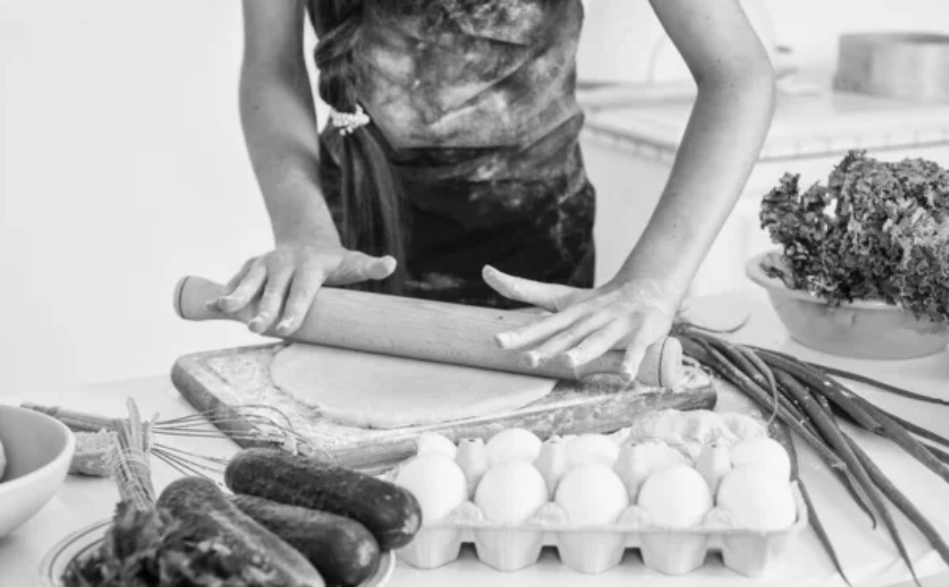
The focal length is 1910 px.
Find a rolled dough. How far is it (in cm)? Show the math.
Position in the image: (397, 388)
Opposite edges: (271, 378), (546, 394)
Apparent size = sqrt((546 - 271)^2 + (394 - 378)^2) = 275 px
Physical size ≈ 20.2 cm
Depth = focal length * physical size / apparent size = 1910 * 20.2 / 275 = 140.3 cm
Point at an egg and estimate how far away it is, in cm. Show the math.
Position in the image: (756, 499)
Opposite edges: (722, 483), (796, 516)
Apparent size = sqrt((796 - 722)^2 + (516 - 483)^2) = 81 px
Physical size ≈ 4.9 cm
Depth = focal length * physical size / apparent size = 1910 * 4.9 / 81 = 115.5 cm
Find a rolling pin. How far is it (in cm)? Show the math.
Position in the image: (426, 334)
Opposite edges: (174, 296), (682, 372)
Apparent size = sqrt((682 - 174)^2 + (372 - 296)^2) = 514 px
Physical size ≈ 38.7 cm
Depth = focal length * physical size / apparent size = 1910 * 38.7 / 514 = 143.8 cm
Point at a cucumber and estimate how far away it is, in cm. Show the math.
Position in the image: (328, 492)
Opposite edges: (231, 461), (421, 522)
Apparent size = sqrt((421 - 231)^2 + (522 - 461)^2) = 200 px
Physical size ≈ 11.6 cm
Depth = focal length * physical size / apparent size = 1910 * 11.6 / 200 = 110.8 cm
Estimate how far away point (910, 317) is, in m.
1.529
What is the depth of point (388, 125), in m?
1.753
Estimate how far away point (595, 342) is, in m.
1.382
